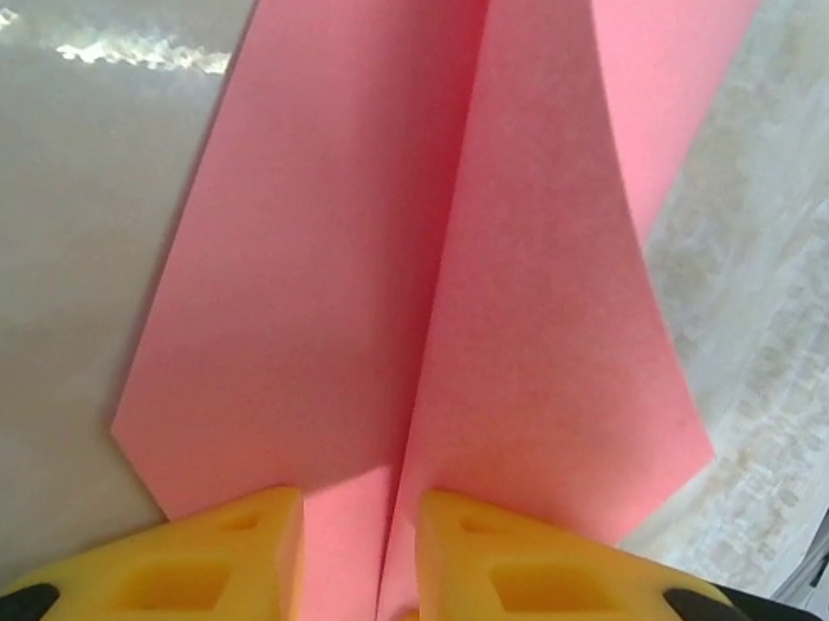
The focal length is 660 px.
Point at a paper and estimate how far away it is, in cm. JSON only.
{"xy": [277, 370], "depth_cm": 8.0}
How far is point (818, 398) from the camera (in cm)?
30.1
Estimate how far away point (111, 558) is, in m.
0.07
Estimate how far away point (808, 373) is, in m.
0.27
